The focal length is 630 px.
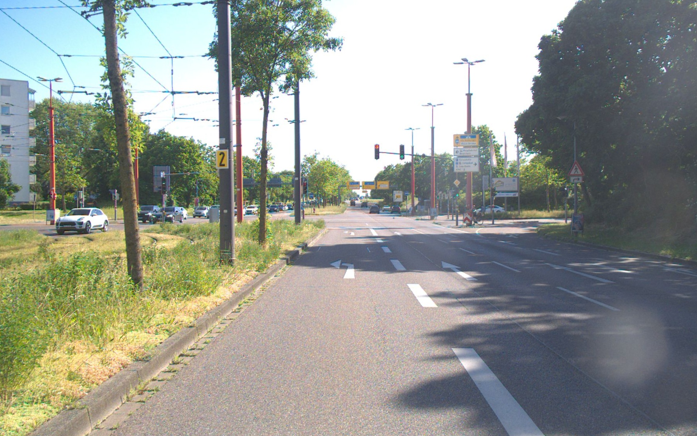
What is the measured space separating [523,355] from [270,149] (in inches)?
549

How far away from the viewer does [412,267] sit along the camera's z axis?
16.5 meters

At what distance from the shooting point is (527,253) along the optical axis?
2210 cm

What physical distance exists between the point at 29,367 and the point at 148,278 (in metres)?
5.07

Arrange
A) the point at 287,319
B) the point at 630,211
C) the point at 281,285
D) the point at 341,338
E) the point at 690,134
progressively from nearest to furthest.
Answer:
the point at 341,338, the point at 287,319, the point at 281,285, the point at 690,134, the point at 630,211

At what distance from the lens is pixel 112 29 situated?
25.2 feet

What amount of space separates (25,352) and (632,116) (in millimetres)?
30465

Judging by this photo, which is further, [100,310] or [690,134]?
[690,134]

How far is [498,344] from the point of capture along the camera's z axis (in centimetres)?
727

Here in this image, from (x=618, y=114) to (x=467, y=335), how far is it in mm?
25426

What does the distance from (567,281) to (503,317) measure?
530cm

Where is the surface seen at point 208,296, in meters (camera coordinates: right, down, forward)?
(-1.99, 1.06, 9.02)

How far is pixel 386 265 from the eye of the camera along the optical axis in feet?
56.0

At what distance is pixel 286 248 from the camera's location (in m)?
20.0

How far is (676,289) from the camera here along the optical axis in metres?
12.7

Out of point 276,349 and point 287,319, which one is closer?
point 276,349

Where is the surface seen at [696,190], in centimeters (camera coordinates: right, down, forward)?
(1575, -118, 2824)

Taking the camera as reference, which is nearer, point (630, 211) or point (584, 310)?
point (584, 310)

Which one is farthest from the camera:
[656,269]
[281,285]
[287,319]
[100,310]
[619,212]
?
[619,212]

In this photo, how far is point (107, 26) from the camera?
7.68 meters

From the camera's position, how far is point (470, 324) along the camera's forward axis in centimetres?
848

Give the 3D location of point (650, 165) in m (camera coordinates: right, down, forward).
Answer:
(14.92, -2.45, 30.88)

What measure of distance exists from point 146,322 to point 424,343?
319 centimetres
